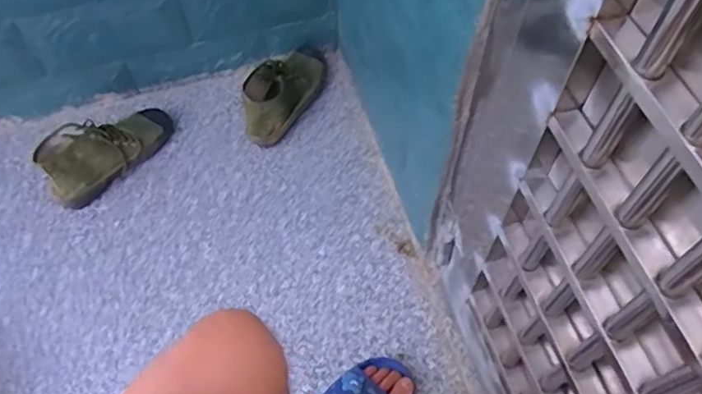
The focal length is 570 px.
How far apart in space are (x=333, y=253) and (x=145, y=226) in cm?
34.4

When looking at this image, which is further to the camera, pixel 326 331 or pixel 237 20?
pixel 237 20

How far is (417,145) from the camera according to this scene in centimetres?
83.2

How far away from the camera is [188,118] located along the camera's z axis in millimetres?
1158

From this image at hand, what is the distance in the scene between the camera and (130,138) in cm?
103.4

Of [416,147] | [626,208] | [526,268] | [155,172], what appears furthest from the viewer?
[155,172]

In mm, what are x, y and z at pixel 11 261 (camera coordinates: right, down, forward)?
(-584, 111, 961)

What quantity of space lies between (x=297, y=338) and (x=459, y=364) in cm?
25.5

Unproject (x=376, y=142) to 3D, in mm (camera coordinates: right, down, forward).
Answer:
(49, -107, 1112)

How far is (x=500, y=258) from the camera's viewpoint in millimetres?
707

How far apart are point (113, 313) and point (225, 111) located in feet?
1.50

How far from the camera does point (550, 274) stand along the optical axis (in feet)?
1.97

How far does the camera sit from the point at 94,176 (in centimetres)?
101.3

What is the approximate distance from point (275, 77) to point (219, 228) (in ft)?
1.02

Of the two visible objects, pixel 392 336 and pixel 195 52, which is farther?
pixel 195 52

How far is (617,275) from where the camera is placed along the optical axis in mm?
483

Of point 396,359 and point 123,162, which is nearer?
point 396,359

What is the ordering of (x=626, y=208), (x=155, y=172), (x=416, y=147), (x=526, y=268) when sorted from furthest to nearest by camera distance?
(x=155, y=172), (x=416, y=147), (x=526, y=268), (x=626, y=208)

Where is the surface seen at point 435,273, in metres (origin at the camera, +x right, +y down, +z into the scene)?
(0.142, 0.130, 0.960)

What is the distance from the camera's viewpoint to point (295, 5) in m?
1.13

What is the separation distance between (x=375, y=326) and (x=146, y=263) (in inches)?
16.06

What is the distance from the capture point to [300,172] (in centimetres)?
108.1

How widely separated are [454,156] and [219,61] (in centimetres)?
66.4
